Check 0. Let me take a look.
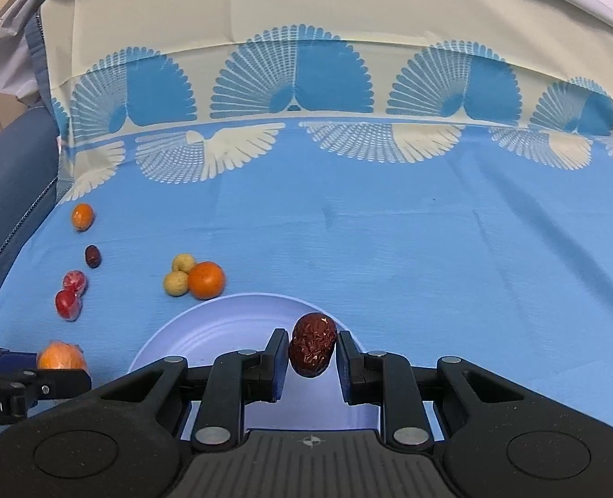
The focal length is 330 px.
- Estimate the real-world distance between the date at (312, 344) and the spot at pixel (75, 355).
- 6.6in
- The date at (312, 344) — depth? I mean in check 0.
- 5.1in
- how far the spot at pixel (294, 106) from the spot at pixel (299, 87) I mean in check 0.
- 1.4in
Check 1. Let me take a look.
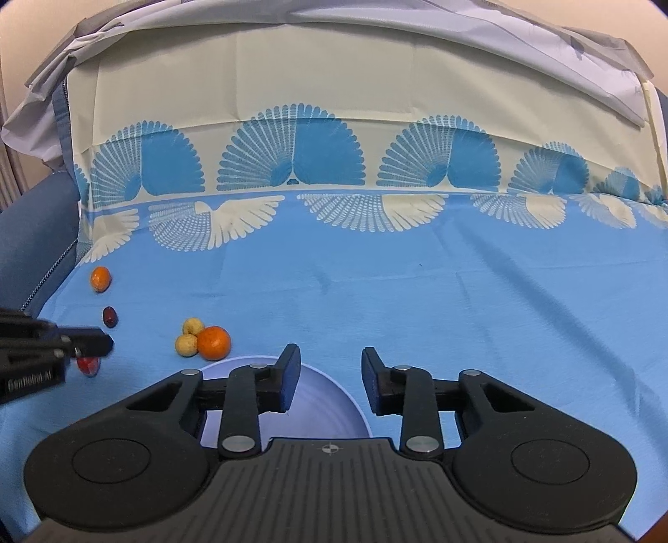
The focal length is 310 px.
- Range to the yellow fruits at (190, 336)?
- 12.8in
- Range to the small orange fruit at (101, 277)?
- 15.7in
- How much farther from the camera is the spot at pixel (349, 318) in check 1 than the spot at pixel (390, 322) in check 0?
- 2.7in
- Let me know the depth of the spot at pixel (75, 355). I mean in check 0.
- 7.0in
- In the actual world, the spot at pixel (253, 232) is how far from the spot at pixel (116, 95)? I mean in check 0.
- 16.3in
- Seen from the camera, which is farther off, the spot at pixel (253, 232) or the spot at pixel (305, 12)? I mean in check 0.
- the spot at pixel (305, 12)
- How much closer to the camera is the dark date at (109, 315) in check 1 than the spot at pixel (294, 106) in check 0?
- 7.9in
